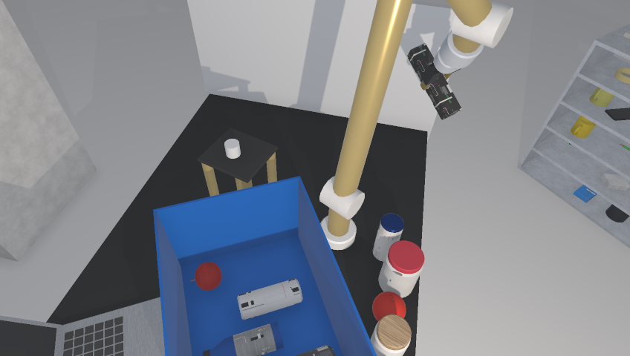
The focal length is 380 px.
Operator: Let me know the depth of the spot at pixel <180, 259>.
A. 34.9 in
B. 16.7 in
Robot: A
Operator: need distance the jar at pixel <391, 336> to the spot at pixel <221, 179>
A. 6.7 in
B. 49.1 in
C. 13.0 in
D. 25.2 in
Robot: D
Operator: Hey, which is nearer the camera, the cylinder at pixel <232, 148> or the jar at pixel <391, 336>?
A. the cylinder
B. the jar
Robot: B
